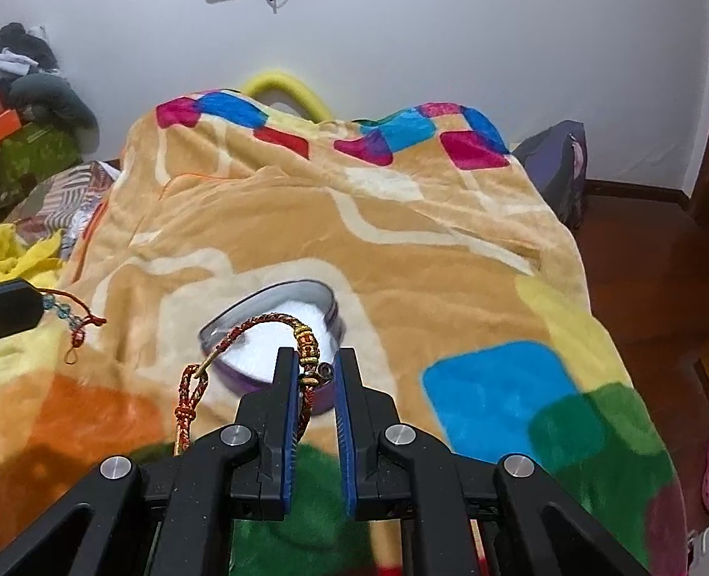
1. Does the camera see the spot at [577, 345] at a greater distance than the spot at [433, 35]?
Nope.
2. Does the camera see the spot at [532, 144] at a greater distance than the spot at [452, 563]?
Yep.
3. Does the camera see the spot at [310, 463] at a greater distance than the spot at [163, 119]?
Nope.
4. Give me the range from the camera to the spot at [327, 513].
Roughly 0.173 metres from the viewpoint.
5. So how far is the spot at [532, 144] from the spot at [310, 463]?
About 1.459 metres, straight-line.
